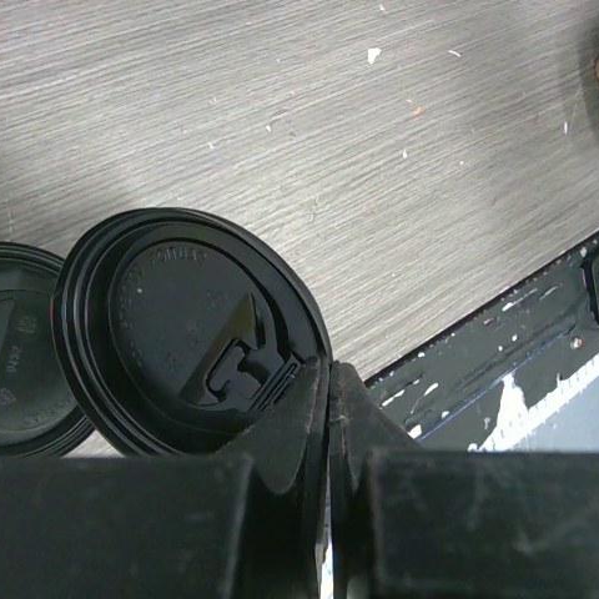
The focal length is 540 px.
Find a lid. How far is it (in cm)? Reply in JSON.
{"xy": [186, 315], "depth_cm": 16.0}
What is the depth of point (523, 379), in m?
0.443
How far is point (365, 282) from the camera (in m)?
0.350
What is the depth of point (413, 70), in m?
0.339
